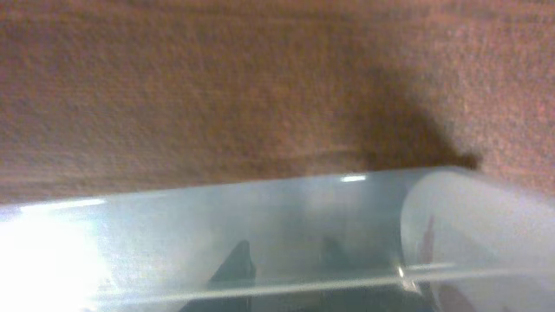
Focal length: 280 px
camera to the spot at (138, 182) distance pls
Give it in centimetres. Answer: Roughly 10.6 cm.
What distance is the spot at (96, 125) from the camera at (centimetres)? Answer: Roughly 10.2 cm.
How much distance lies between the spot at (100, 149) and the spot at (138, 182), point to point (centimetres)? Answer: Roughly 1.8 cm.
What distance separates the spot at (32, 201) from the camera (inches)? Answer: Roughly 4.3 in.
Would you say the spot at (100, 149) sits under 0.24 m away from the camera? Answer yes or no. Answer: Yes.
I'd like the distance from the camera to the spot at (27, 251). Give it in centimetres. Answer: Roughly 11.5 cm.
